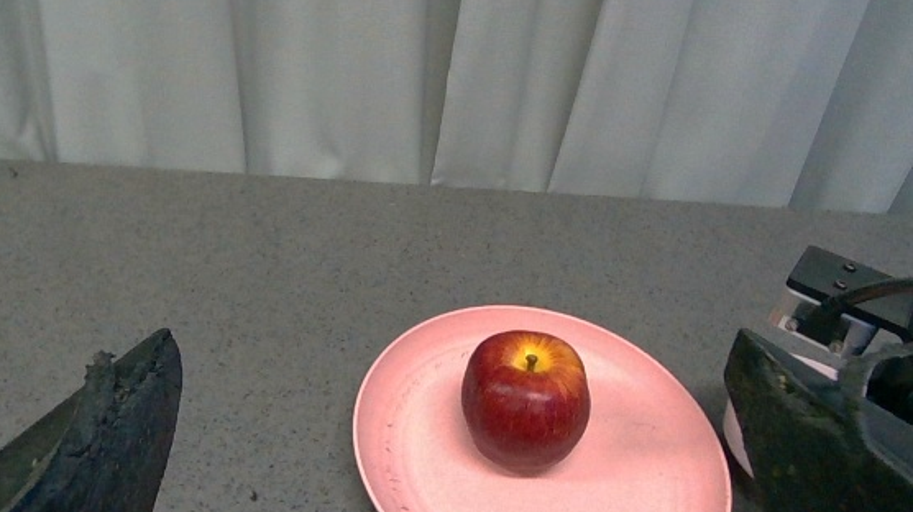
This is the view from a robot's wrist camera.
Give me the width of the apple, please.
Best guess: 2.9 in.
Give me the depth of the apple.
Approximately 14.4 in.
